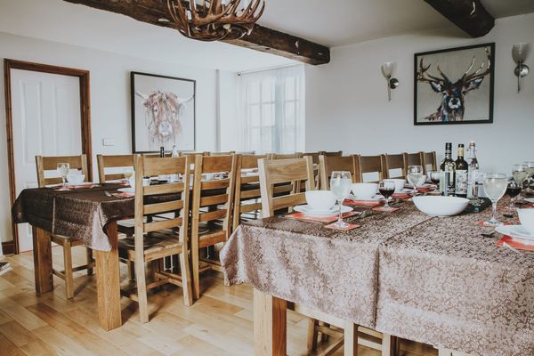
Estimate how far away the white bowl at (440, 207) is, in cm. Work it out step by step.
Opposite edges: (412, 201), (469, 201)
Actual span ≈ 19.9 cm
Apparent span = 469 - 412 = 57 px
Focal length ≈ 390 px
Depth = focal length * actual span / apparent span = 390 * 19.9 / 57 = 136.2 cm
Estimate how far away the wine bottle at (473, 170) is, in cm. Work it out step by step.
Opposite edges: (474, 142), (472, 198)
Actual span ≈ 26.9 cm
Apparent span = sqrt((474 - 472)^2 + (198 - 142)^2) = 56 px
Depth = focal length * actual span / apparent span = 390 * 26.9 / 56 = 187.3 cm
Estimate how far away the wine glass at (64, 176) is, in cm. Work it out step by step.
Opposite edges: (63, 162), (63, 189)
Actual span ≈ 18.1 cm
Apparent span = 189 - 162 = 27 px
Depth = focal length * actual span / apparent span = 390 * 18.1 / 27 = 261.4 cm
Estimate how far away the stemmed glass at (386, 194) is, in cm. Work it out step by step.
Opposite edges: (387, 180), (384, 210)
Actual span ≈ 11.9 cm
Apparent span = sqrt((387 - 384)^2 + (210 - 180)^2) = 30 px
Depth = focal length * actual span / apparent span = 390 * 11.9 / 30 = 154.7 cm
